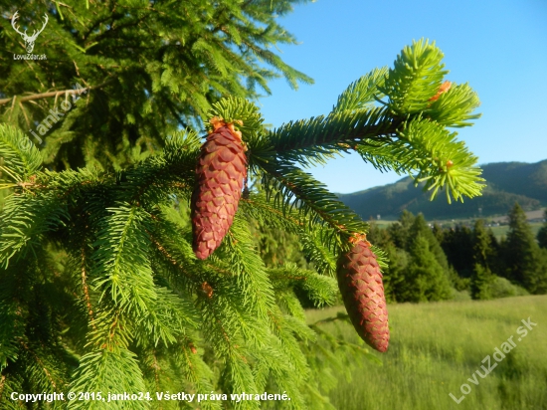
Question: Tell me which of the hanging pine cone at (217, 186) and the spot at pixel (214, 298) sits nearer to the lens. Answer in a sentence.
Answer: That would be the hanging pine cone at (217, 186).

Question: What's the depth of the spot at pixel (332, 214) in this frame? Answer in a sentence.
Answer: It's roughly 28.7 cm from the lens.

Question: Could you estimate how far the spot at pixel (29, 229) is from the camera? Tell me briefly.
Answer: Roughly 28.6 cm.

Question: Straight-line distance, the hanging pine cone at (217, 186) to the spot at pixel (332, 214)? Answer in a sentence.
Answer: The distance is about 9.0 cm.

Question: Along the viewing direction, how far away is the spot at pixel (19, 272)? Answer in a sentence.
Answer: The spot at pixel (19, 272) sits about 33.0 cm away.

Question: How far is the spot at pixel (29, 229) from the spot at pixel (214, 298)? Tell me briefly.
Answer: About 15.4 cm, straight-line.

